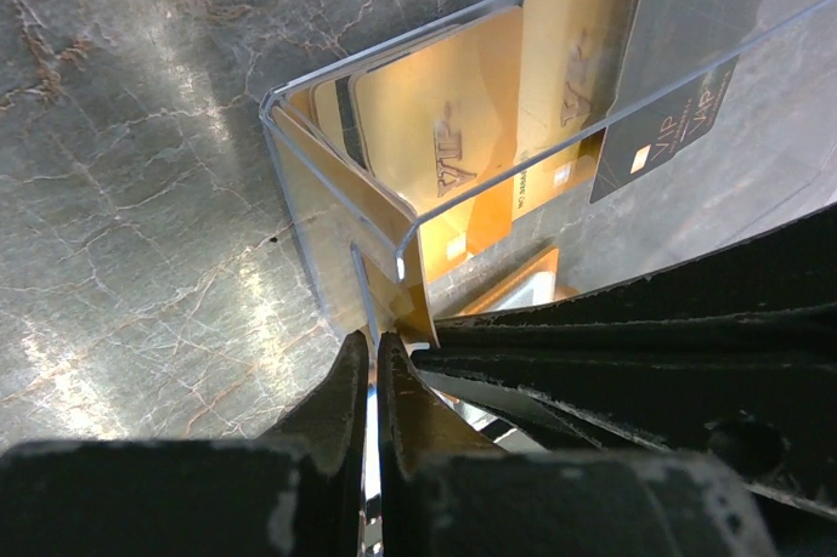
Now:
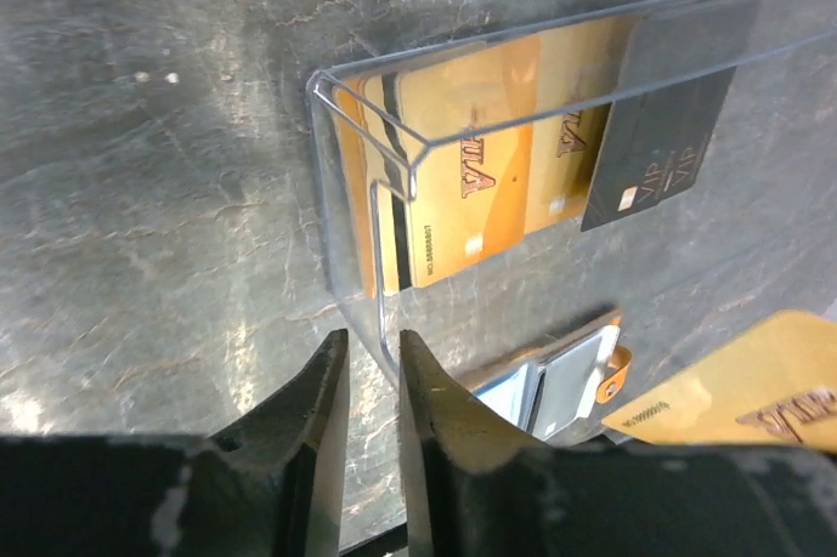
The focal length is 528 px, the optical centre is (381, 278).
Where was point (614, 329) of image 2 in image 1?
[547, 275]
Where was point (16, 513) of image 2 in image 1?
on the gripper
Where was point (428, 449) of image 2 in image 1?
on the gripper
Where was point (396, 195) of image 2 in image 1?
moved
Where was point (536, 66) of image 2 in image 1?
moved
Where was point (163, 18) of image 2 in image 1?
out of view
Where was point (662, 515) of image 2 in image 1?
on the gripper
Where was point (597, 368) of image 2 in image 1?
hidden
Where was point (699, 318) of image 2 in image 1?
[677, 224]
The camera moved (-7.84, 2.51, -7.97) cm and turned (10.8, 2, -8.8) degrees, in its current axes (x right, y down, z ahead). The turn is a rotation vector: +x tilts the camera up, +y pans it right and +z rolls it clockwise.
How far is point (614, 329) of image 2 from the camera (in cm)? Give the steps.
Match in image 1: (547, 275)
Lens distortion: small
Without the rotation = (547, 275) rotated by (-10.8, -2, 8.8) degrees = (521, 399)
Shift in x = 521 − 614 = -93 px
Pixels from centre = 521 − 381 = 140 px
Depth = (focal length × move right − pixels from centre × move ahead) / shift = (528 × (-7.84) − 140 × (-7.97)) / (-93) = (-4139.52 − (-1115.8)) / (-93) = -3023.72 / (-93) = 32.5 cm
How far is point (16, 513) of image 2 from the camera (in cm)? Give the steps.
Match in image 1: it moves with the camera, so can't triangulate
Depth ≈ 3.0 cm
